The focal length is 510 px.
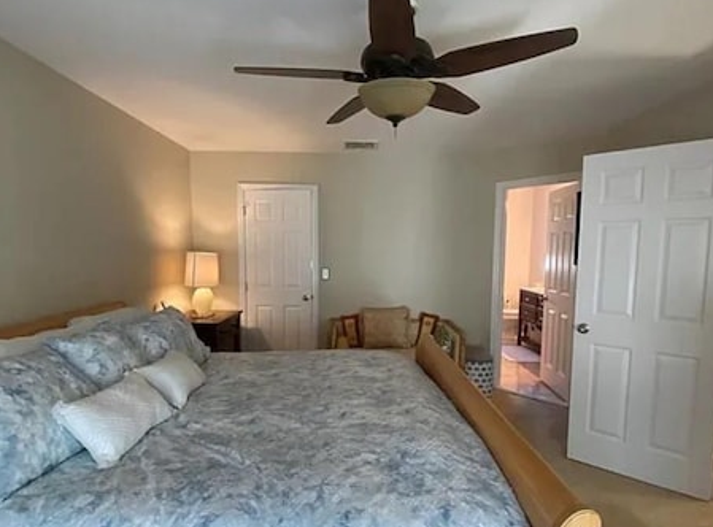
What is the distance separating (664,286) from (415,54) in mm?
2287

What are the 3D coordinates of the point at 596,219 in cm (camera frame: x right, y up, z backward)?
(159, 28, -349)

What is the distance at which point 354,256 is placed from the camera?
549 cm

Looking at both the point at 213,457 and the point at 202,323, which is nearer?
the point at 213,457

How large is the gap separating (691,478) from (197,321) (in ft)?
12.5

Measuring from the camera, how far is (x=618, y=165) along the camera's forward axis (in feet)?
11.2

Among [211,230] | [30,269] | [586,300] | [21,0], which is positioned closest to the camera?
[21,0]

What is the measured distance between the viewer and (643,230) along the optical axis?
329cm

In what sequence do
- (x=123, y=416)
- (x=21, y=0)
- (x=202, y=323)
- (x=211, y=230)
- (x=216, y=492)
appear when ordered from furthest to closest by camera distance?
(x=211, y=230)
(x=202, y=323)
(x=21, y=0)
(x=123, y=416)
(x=216, y=492)

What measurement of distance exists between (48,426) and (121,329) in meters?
0.85

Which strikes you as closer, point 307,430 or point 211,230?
point 307,430

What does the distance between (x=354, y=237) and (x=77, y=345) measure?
3681 millimetres

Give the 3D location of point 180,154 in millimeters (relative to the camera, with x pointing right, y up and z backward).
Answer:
(-1736, 1060, -5049)

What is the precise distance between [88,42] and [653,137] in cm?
375

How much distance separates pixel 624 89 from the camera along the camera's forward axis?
3527 millimetres

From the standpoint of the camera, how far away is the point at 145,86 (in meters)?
3.27

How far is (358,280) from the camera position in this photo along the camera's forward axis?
5506 mm

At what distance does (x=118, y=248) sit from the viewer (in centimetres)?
367

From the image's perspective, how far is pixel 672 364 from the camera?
3.20m

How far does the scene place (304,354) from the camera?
10.4 feet

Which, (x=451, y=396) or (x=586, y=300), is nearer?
(x=451, y=396)

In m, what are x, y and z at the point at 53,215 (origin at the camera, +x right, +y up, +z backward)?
(-1.76, 0.28, -2.93)

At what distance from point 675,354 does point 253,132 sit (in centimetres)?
359
